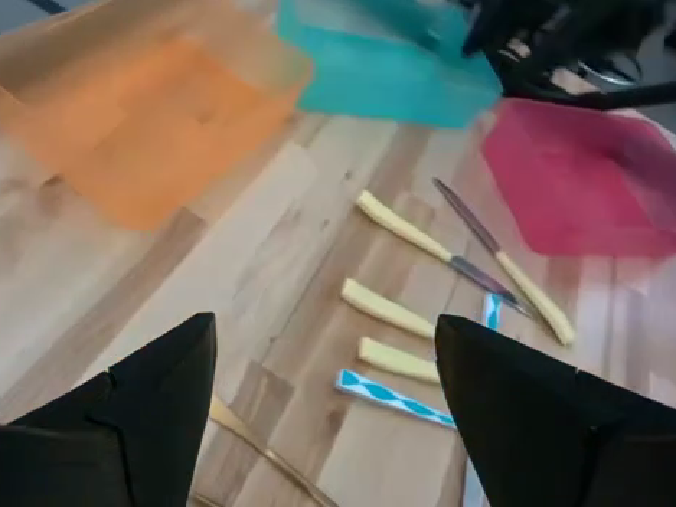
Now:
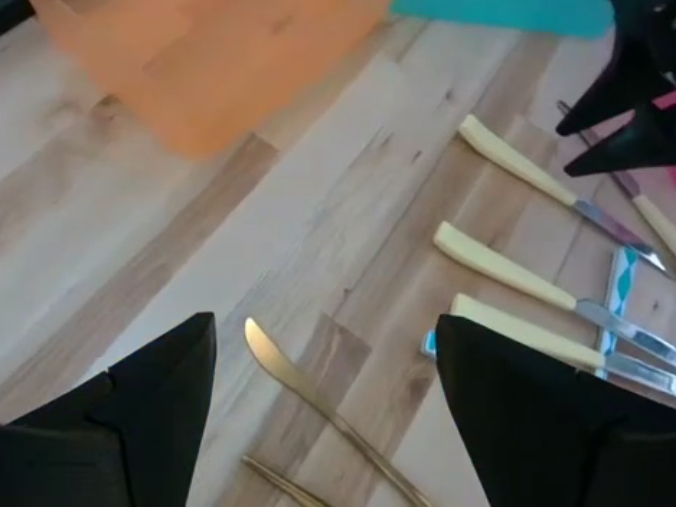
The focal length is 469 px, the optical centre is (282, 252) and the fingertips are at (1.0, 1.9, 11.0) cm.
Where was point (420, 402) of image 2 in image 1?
[337, 433]
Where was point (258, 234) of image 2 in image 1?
[193, 294]
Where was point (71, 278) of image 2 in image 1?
[22, 340]
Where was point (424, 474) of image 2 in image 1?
[344, 493]
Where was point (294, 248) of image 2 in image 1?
[225, 304]
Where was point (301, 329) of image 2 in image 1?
[234, 374]
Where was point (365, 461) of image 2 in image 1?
[293, 487]
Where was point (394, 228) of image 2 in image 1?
[308, 285]
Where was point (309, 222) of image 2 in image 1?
[236, 283]
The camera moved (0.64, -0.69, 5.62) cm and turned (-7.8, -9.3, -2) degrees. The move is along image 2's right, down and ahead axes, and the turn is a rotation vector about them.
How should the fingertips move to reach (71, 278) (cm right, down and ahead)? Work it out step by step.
In image 1: (22, 340)
Lens distortion: small
Without the rotation = (22, 340) rotated by (7.8, 9.3, 2) degrees = (115, 264)
Parallax in x = 115 - 71 = 44 px
Pixels from centre = 115 - 282 = -167 px
Depth = (focal length * move right - pixels from centre * move ahead) / parallax = (469 * 0.64 - (-167) * 5.62) / 44 = (300.16 - (-938.54)) / 44 = 1238.7 / 44 = 28.2 cm
Right of the camera = (x - centre x) * depth / focal length = (71 - 282) * 28.2 / 469 = -12.7 cm
Down from the camera = (y - centre y) * depth / focal length = (278 - 252) * 28.2 / 469 = 1.6 cm
From the fingertips = (right, down, depth) - fingertips = (-12.7, 1.6, 28.2) - (1.0, 1.9, 11.0) = (-13.7, -0.3, 17.2) cm
Would closing now pinch that exact spot? no
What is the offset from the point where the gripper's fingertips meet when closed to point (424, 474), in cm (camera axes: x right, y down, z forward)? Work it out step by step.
In image 1: (344, 493)
Lens distortion: small
Without the rotation = (344, 493) rotated by (7.8, 9.3, 2) degrees = (411, 427)
Parallax in y = 427 - 474 = -47 px
Pixels from centre = 427 - 252 = 175 px
Depth = (focal length * move down - pixels from centre * move ahead) / parallax = (469 * (-0.69) - 175 * 5.62) / (-47) = (-323.61 - 983.5) / (-47) = -1307.11 / (-47) = 27.8 cm
Right of the camera ~ 8.5 cm
Down from the camera ~ 13.4 cm
From the fingertips = (right, down, depth) - fingertips = (8.5, 13.4, 27.8) - (1.0, 1.9, 11.0) = (7.5, 11.5, 16.8) cm
Would closing now pinch that exact spot? no
